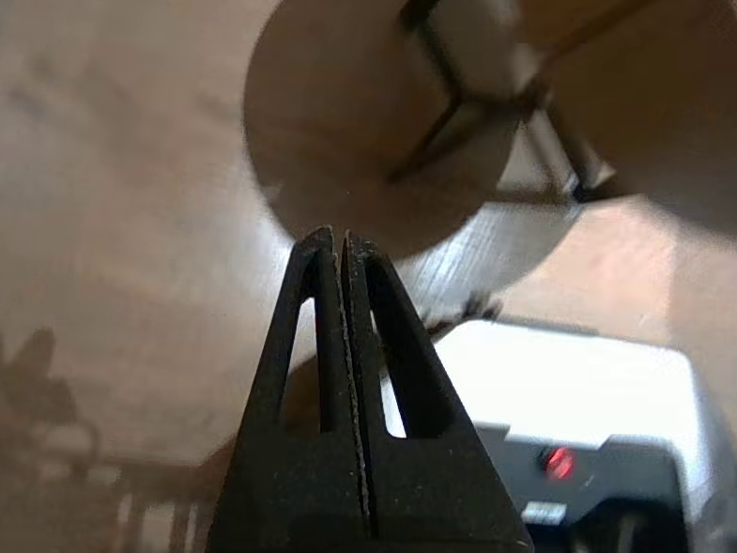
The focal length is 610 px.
So how far away from us is the point at (667, 458) in this picture? Answer in a sentence. -> Relative to the camera, the point at (667, 458) sits at a depth of 66.8 cm.
The point at (676, 376) to the point at (592, 311), how far? Answer in a sentence. -> The point at (676, 376) and the point at (592, 311) sit about 42.5 cm from each other.
I'd like to know the distance between the point at (367, 50) and the point at (678, 467). Answer in a sentence. -> Taking depth into account, the point at (367, 50) and the point at (678, 467) are 71.9 cm apart.
